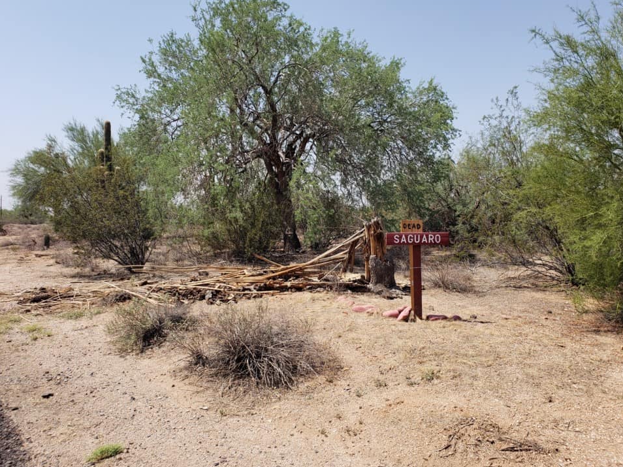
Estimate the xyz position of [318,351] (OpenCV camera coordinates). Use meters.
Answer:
(0.08, 1.36, 5.42)

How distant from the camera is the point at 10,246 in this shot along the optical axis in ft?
71.0

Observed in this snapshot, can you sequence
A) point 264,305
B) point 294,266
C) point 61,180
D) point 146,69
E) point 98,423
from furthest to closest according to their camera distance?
point 146,69, point 61,180, point 294,266, point 264,305, point 98,423

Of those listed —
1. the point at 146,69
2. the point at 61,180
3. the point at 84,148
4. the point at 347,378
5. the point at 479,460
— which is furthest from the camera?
the point at 84,148

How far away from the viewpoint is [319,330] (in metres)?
6.59

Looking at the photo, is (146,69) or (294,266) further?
(146,69)

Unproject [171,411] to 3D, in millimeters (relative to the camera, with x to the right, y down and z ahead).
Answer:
(-1287, 1631, 4298)

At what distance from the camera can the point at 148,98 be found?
1687 centimetres

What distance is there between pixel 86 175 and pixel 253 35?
6.47 meters

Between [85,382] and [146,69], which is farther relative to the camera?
[146,69]

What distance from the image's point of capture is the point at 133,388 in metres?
4.84

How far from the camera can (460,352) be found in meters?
5.46

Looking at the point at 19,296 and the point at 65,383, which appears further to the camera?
the point at 19,296

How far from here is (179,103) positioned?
15705 mm

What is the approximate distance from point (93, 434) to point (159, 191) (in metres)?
10.6

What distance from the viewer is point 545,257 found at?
11.3 meters

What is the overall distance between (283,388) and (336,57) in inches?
473

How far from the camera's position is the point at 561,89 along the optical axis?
277 inches

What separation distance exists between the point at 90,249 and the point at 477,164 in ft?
38.3

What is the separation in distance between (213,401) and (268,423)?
72cm

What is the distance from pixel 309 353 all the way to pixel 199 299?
4.40 m

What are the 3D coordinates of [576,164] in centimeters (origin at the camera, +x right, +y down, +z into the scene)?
(382, -100, 669)

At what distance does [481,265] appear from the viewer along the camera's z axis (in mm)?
12791
